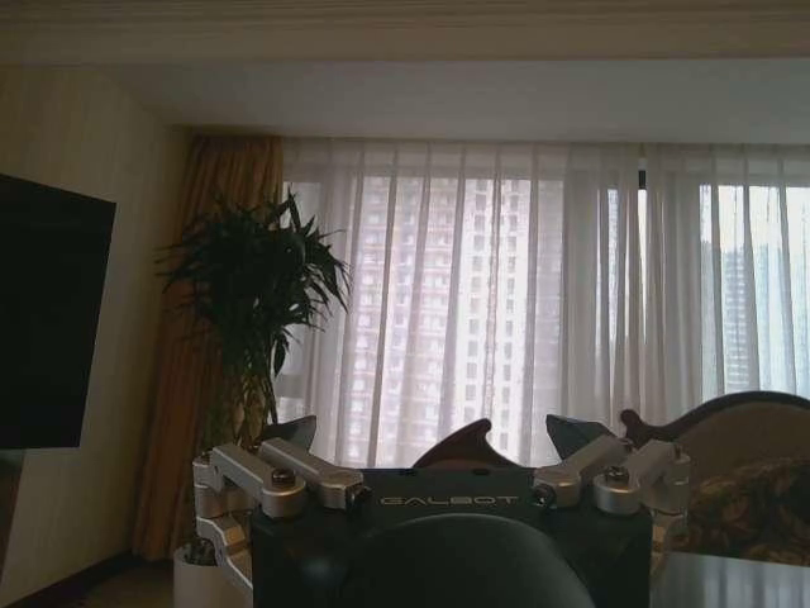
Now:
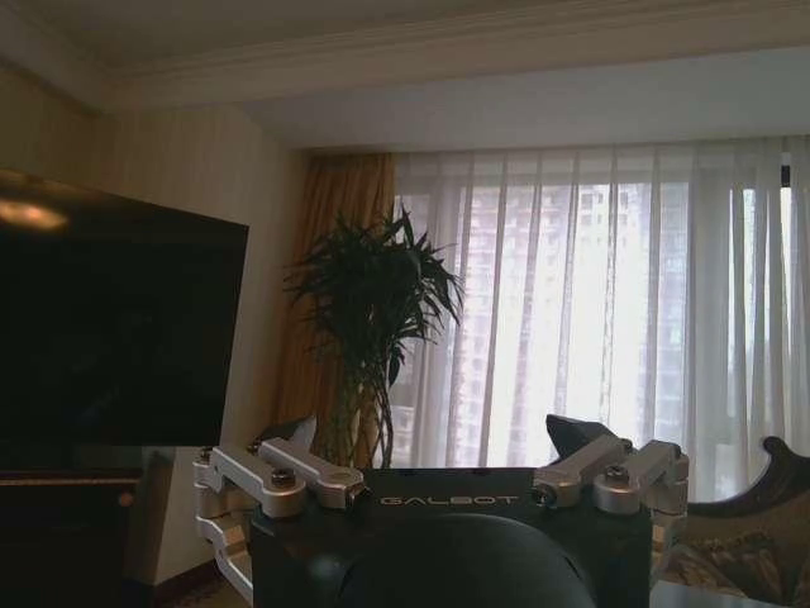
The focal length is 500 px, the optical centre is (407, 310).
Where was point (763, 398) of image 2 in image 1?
[623, 379]
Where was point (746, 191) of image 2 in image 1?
[610, 192]
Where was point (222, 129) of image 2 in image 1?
[83, 95]
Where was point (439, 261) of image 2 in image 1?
[327, 247]
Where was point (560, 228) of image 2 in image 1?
[447, 220]
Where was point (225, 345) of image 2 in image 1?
[87, 333]
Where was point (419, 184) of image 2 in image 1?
[309, 170]
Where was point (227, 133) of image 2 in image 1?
[90, 100]
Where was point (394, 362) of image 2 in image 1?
[279, 350]
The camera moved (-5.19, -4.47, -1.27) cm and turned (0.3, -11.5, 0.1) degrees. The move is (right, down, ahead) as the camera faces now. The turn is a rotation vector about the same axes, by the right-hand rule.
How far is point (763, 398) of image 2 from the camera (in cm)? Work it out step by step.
In image 1: (623, 379)
Lens distortion: small
Without the rotation = (623, 379) rotated by (-0.3, 11.5, -0.1) degrees = (756, 390)
Parallax in y = 390 - 398 = -8 px, too small to triangulate
Estimated depth ≈ 223.3 cm
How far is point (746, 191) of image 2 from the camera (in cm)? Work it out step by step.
In image 1: (610, 192)
Lens distortion: small
Without the rotation = (610, 192) rotated by (-0.3, 11.5, -0.1) degrees = (739, 181)
Parallax in y = 181 - 191 = -10 px
Pixels from centre = 181 - 310 = -129 px
Depth = (focal length · move down - pixels from centre · move ahead) / parallax = (500 · (-4.47) - (-129) · (-1.27)) / (-10) = (-2235 - 163.83) / (-10) = -2398.83 / (-10) = 239.9 cm
